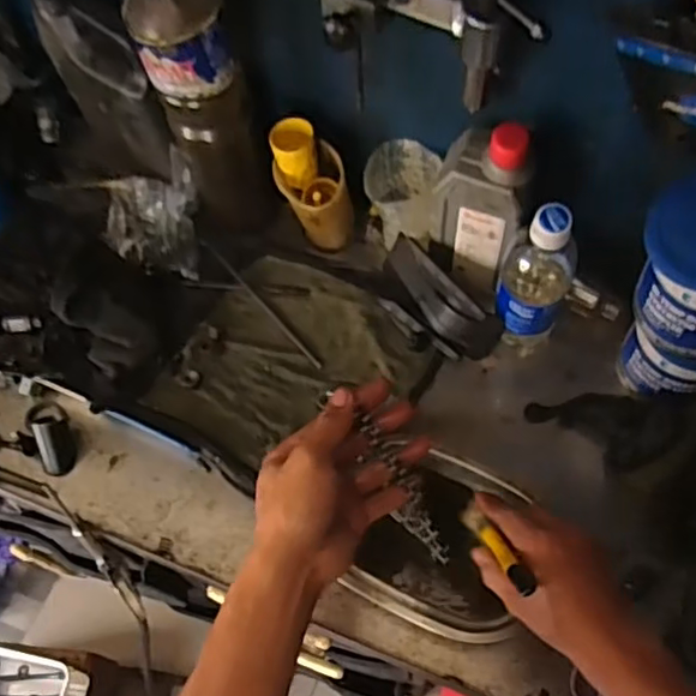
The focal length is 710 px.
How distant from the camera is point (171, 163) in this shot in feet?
2.48

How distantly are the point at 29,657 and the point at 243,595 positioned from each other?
78.3 cm

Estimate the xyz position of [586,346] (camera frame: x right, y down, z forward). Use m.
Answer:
(0.238, 0.004, 0.713)

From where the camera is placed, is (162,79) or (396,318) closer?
(162,79)

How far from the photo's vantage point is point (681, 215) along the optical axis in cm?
54.7

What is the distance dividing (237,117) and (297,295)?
161 mm

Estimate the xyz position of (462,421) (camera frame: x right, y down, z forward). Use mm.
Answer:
(111, 75, 680)

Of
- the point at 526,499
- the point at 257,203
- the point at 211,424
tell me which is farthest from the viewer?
the point at 257,203

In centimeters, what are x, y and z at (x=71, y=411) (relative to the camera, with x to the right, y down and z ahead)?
(-26.4, 7.0, 71.7)

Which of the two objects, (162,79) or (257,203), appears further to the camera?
(257,203)

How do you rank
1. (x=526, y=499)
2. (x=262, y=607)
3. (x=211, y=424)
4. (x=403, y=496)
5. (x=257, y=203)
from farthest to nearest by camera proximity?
(x=257, y=203) → (x=211, y=424) → (x=526, y=499) → (x=403, y=496) → (x=262, y=607)

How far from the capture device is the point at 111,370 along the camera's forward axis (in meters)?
0.72

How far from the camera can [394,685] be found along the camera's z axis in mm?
933

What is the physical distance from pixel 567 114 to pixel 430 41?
120 mm

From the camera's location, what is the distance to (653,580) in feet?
1.89

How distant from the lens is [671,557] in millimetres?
579

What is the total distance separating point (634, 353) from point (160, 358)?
1.480ft

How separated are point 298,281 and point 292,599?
395mm

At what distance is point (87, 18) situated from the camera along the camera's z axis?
69.5 cm

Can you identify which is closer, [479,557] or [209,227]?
[479,557]

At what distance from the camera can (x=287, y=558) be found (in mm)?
436

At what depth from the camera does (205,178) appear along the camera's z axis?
0.75m

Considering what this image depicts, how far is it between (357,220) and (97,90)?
258mm
